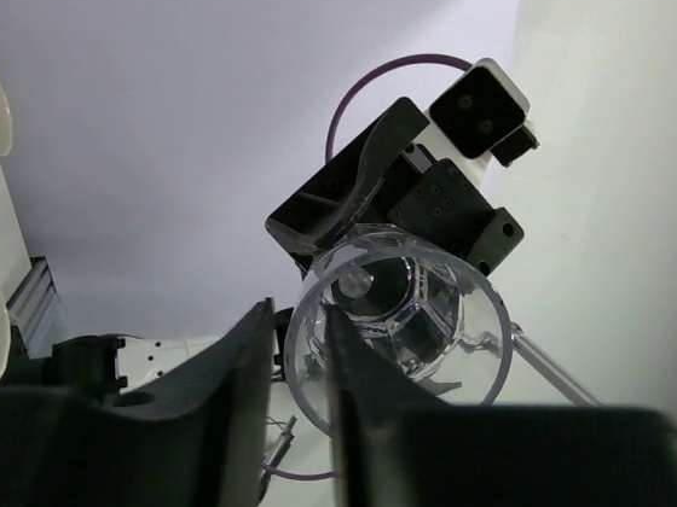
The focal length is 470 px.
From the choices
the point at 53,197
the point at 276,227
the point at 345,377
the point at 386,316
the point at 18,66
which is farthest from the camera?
the point at 53,197

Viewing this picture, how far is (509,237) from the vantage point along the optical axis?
0.258 metres

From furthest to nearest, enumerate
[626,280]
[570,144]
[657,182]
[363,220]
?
[626,280]
[657,182]
[570,144]
[363,220]

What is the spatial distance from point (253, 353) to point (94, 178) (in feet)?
2.460

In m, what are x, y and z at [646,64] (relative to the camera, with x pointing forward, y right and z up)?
(0.987, 0.628, 0.387)

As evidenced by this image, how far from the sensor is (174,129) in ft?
2.435

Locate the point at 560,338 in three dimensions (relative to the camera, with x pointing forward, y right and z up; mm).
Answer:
(1272, 587, -226)

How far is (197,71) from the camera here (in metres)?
0.719

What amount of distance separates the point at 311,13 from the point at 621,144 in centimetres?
74.9

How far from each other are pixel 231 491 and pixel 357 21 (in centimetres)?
80.4

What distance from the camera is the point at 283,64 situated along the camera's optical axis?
2.468ft

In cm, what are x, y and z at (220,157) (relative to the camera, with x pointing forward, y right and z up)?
(78.1, -19.7, 16.0)

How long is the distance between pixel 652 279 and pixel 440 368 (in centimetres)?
137.1

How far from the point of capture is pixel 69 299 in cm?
80.2

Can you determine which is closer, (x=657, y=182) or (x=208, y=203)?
(x=208, y=203)

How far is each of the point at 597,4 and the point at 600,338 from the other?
2.782ft

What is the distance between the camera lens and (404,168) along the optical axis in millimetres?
267

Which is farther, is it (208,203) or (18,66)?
(208,203)

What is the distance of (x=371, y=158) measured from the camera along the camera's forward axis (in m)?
0.223

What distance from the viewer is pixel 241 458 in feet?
0.251

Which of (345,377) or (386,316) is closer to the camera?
(345,377)

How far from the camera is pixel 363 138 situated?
9.72 inches

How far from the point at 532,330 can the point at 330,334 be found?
4.032 ft
